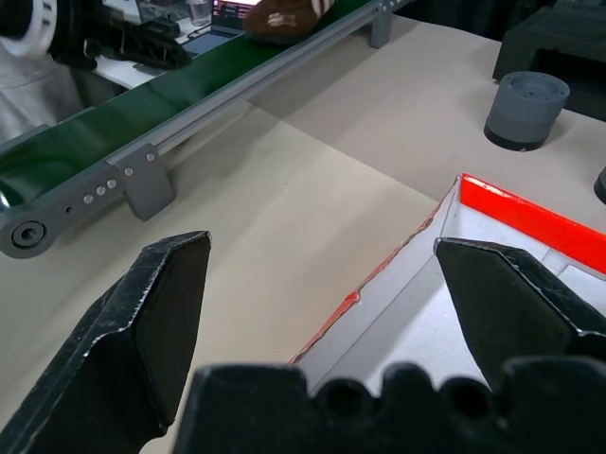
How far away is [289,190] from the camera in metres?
0.363

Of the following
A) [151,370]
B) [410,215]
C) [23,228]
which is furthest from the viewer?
[410,215]

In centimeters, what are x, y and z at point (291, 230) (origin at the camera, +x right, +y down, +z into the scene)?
(-0.6, 0.4, 32.8)

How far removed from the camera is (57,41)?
0.287 m

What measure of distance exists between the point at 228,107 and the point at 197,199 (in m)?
0.091

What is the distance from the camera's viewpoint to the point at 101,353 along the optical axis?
0.057 metres

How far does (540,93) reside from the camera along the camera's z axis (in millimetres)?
374

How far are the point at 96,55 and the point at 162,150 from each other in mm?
103

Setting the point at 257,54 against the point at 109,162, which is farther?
the point at 257,54

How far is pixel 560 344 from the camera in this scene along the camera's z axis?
6.1 cm

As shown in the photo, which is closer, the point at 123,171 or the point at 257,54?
the point at 123,171

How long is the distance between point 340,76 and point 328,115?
9.8 cm

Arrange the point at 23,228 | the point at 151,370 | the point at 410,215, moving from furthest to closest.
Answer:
the point at 410,215
the point at 23,228
the point at 151,370

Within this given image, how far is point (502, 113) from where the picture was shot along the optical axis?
380 millimetres

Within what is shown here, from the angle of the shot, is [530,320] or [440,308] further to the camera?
[440,308]

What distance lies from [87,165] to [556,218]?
0.315m

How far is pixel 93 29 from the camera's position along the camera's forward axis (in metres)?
0.298

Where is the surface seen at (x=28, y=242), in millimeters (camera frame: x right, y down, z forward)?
(-179, 11, 248)

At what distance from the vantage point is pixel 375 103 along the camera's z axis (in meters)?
0.465

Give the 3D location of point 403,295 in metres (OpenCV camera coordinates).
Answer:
(0.072, 0.048, 0.258)

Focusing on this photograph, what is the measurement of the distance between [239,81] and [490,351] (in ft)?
1.080

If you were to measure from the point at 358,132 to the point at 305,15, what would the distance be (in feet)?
0.441

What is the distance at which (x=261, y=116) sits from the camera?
44.8 centimetres
